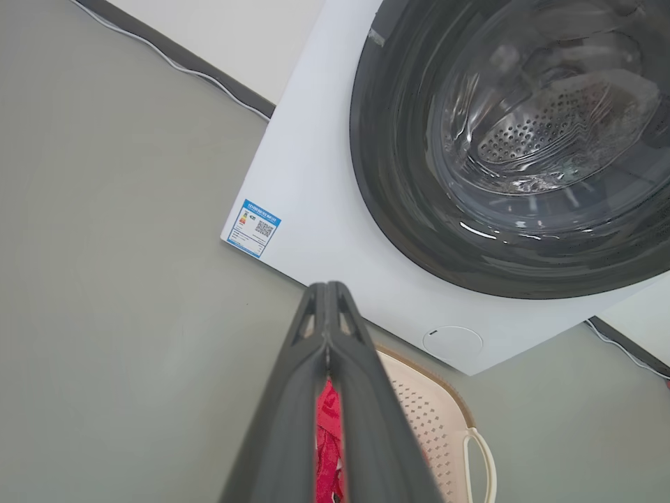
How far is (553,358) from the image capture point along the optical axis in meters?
1.03

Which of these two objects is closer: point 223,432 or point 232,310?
point 223,432

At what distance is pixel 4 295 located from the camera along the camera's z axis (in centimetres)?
40.8

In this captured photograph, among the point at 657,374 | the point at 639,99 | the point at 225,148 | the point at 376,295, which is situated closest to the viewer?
the point at 639,99

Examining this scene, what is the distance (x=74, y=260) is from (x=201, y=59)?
80.8 cm

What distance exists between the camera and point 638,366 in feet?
4.50

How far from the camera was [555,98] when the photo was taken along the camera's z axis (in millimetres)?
410

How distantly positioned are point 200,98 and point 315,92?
679 mm

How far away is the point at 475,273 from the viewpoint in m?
0.52

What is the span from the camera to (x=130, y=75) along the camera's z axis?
86.7 centimetres

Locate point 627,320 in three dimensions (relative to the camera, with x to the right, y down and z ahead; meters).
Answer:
(1.109, 0.260, 1.257)

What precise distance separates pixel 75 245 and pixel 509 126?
2.073 ft

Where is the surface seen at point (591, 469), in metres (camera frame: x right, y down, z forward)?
(0.634, 0.537, 0.793)

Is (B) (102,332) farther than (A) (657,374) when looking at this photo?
No

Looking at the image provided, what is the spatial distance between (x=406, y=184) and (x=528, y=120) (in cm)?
17.0

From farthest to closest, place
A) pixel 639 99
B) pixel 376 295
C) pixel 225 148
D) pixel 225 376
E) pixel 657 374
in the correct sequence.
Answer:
pixel 657 374 → pixel 225 148 → pixel 376 295 → pixel 225 376 → pixel 639 99

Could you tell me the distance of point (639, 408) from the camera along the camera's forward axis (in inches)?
45.02

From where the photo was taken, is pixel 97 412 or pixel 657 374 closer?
pixel 97 412

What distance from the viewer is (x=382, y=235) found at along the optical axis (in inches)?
21.34

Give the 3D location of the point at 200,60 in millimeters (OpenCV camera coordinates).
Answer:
(-402, -573, 1039)

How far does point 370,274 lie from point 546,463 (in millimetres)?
604

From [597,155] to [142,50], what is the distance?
1141 mm

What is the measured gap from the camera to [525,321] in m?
0.60
